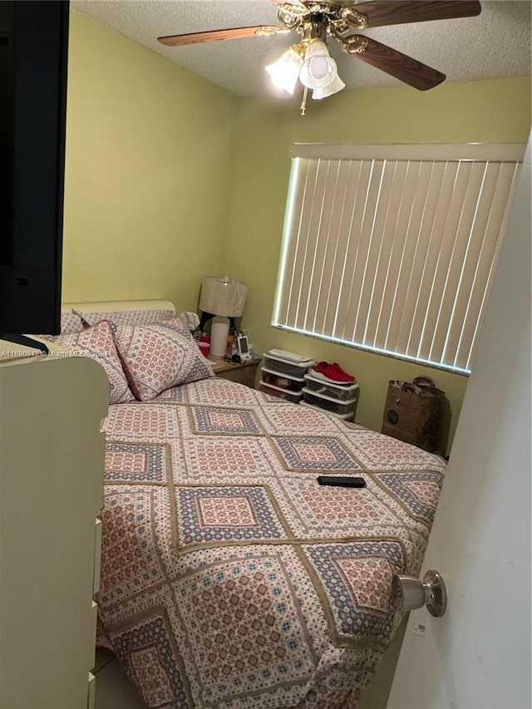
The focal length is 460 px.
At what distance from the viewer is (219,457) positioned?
6.26 ft

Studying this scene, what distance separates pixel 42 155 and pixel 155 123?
2.51 metres

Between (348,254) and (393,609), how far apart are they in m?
2.30

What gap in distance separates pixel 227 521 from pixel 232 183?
2781 millimetres

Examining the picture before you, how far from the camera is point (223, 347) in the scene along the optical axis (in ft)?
11.1

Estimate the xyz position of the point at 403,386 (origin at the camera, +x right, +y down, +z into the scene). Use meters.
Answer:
(0.85, 0.20, 2.88)

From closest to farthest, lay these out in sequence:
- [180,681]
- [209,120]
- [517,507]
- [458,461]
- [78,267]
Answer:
1. [517,507]
2. [458,461]
3. [180,681]
4. [78,267]
5. [209,120]

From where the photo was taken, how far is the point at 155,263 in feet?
10.3

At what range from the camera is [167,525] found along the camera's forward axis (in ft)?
4.75

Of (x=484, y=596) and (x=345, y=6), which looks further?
(x=345, y=6)

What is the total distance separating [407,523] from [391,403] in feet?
4.27

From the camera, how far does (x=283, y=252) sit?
11.2 feet

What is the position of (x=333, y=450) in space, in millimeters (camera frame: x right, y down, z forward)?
(307, 437, 2105)

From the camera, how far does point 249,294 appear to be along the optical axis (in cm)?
362

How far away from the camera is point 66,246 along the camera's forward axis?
2621mm

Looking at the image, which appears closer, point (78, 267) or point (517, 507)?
point (517, 507)

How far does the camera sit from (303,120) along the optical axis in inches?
125

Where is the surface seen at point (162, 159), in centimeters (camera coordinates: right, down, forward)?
(-67, -126, 299)

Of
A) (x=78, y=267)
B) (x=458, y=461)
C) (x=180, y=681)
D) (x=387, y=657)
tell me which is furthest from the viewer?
(x=78, y=267)

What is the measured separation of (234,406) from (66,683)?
59.9 inches

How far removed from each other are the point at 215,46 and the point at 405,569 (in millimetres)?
2701

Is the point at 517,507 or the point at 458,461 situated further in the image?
the point at 458,461

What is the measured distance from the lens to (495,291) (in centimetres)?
64
